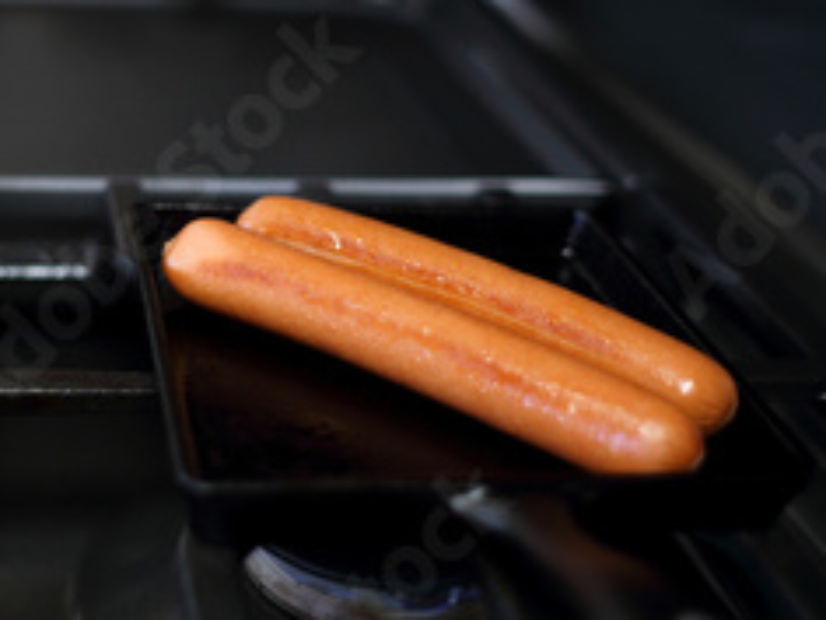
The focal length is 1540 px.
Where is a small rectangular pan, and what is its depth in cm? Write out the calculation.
Pixel: (404, 439)
Edges: (166, 390), (768, 418)
Apparent size = sqrt((768 - 166)^2 + (418 - 390)^2) = 603 px
Physical size: about 14.7 cm
Depth = focal length * physical size / apparent size = 1540 * 14.7 / 603 = 37.5 cm
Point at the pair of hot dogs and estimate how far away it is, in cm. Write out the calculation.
Pixel: (463, 331)
Edges: (183, 232), (722, 422)
Apparent size = sqrt((722 - 183)^2 + (422 - 232)^2) = 572 px
Physical size: about 14.1 cm
Depth = focal length * physical size / apparent size = 1540 * 14.1 / 572 = 38.0 cm
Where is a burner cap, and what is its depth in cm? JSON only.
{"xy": [369, 600], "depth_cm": 36.7}
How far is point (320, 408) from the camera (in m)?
0.39
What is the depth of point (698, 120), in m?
0.53
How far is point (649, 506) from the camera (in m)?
0.34
